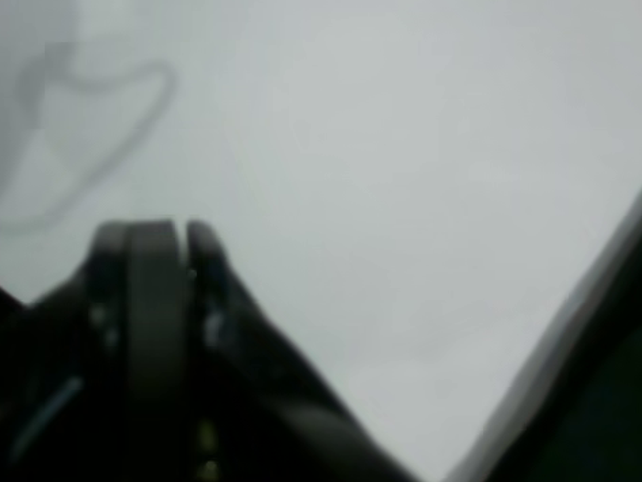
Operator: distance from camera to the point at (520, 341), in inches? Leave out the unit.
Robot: 9.2
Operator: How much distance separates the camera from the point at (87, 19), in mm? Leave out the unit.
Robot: 263
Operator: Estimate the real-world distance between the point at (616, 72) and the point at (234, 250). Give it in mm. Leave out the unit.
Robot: 126
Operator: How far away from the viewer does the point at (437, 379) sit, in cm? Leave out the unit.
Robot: 23.2
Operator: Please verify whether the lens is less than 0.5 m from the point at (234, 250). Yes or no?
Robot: Yes
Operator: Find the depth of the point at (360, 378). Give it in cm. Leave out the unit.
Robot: 23.3
